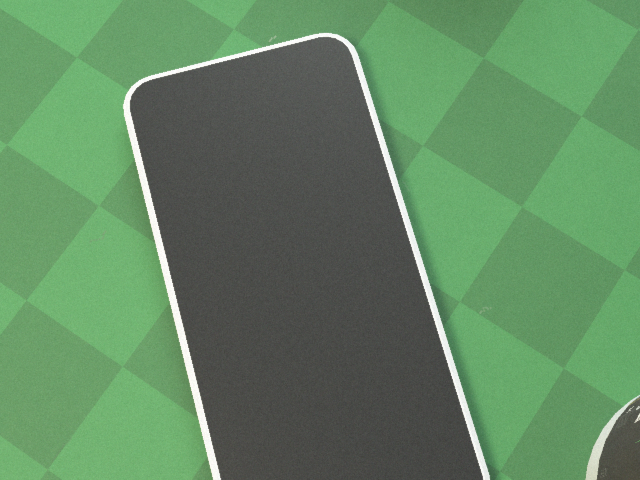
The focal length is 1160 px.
Operator: Camera distance of pixel <408, 277>, in mm? Just the number.
Robot: 329
Operator: Is pixel <47, 175> less than 140 millimetres out from the lens?
Robot: No
Operator: Less than 100 millimetres between the lens and pixel <356, 137>?
Robot: No
